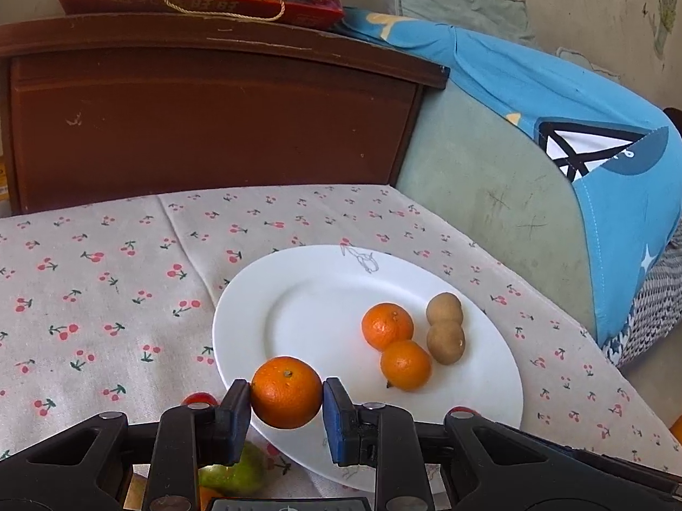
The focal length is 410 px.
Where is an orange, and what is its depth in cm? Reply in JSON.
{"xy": [284, 386], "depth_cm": 14.1}
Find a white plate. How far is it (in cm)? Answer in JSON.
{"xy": [302, 301], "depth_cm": 27.3}
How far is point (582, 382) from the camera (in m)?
0.27
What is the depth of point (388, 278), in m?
0.31
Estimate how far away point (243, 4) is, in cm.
44.7
